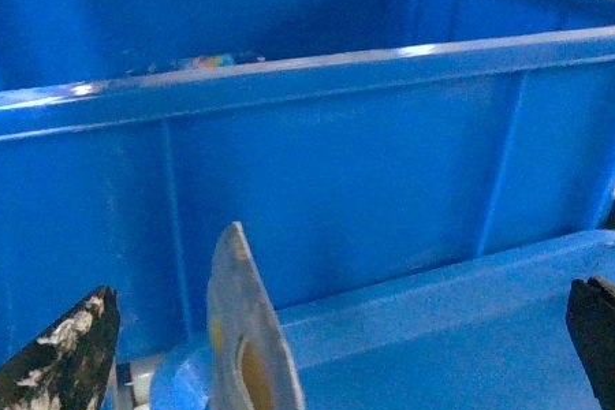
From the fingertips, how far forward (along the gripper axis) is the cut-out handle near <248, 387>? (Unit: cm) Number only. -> 3.9
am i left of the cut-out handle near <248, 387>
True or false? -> false
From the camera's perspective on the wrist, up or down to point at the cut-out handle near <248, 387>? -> down
